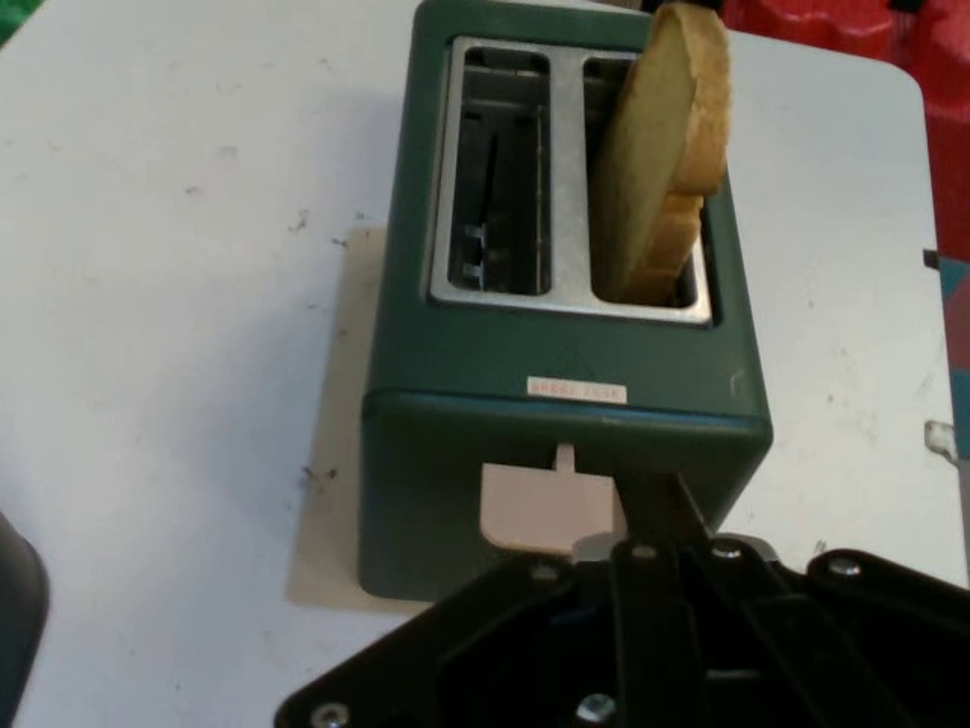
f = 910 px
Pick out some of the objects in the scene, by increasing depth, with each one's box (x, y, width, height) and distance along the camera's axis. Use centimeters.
1. green toaster: [359, 0, 412, 599], 28.7 cm
2. bread slice: [590, 3, 141, 302], 31.0 cm

